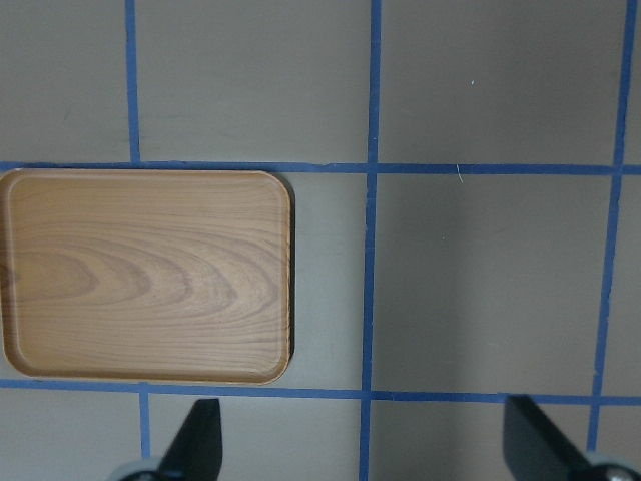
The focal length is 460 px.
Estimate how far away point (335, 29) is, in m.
0.455
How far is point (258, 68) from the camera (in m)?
0.462
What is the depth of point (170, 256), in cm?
48.7
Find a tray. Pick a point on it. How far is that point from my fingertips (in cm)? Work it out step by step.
Where the fingertips would meet: pixel (359, 408), depth: about 16.0 cm
Tray: pixel (143, 275), depth: about 49.1 cm
Forward = object depth - fingertip depth = 49.1 - 16.0 = 33.1 cm
Right of the fingertips: about -20.4 cm
Down from the fingertips: about -2.1 cm
Straight-line distance = sqrt(forward^2 + right^2 + down^2) = sqrt(33.1^2 + (-20.4)^2 + (-2.1)^2) = 38.9 cm
